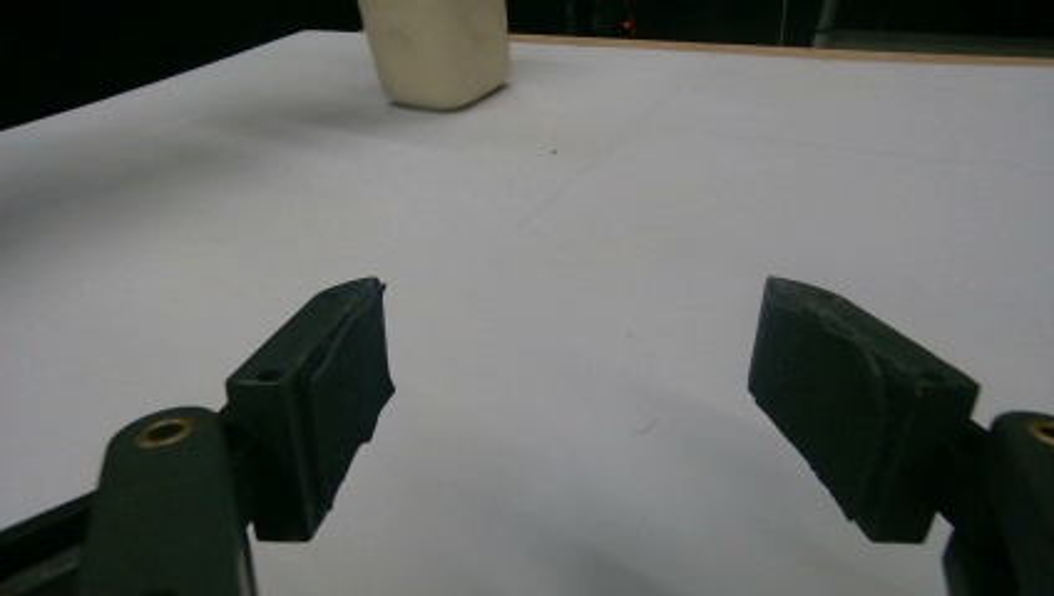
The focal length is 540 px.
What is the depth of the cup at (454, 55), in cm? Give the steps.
Real span ≈ 9.4 cm
Edges: (374, 55), (508, 55)
Span in the image = 508 - 374 = 134 px
Distance = focal length * real span / span in the image = 540 * 9.4 / 134 = 37.9 cm
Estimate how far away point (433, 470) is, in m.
0.157
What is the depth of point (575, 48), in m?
0.473
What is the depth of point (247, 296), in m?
0.233
